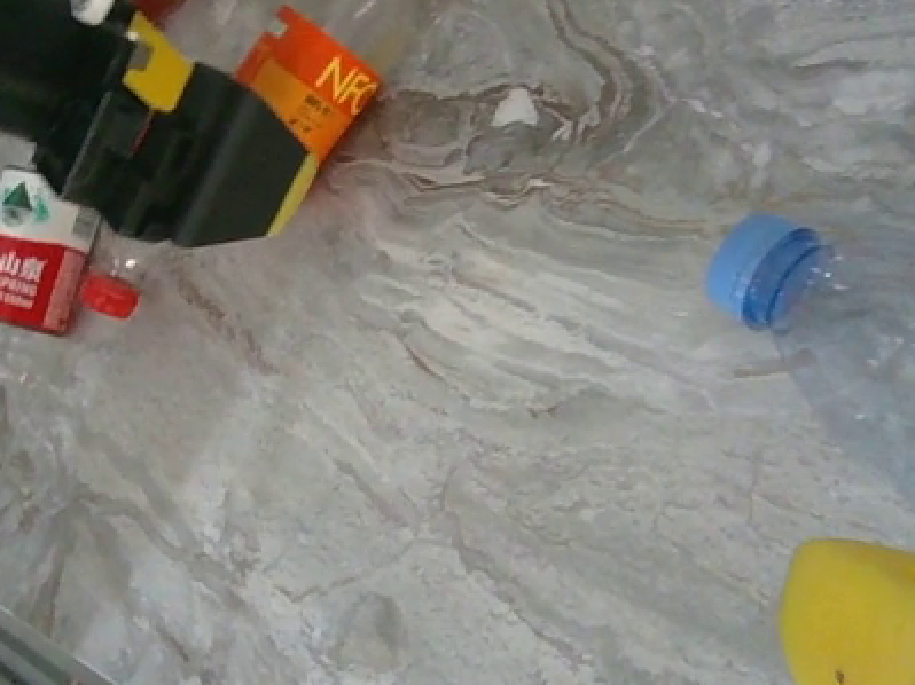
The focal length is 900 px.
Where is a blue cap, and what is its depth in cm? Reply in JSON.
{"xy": [755, 273], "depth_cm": 24.4}
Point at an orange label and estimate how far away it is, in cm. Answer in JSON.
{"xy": [317, 85], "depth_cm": 39.5}
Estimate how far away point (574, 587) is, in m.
0.30
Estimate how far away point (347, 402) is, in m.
0.39
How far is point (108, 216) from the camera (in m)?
0.31
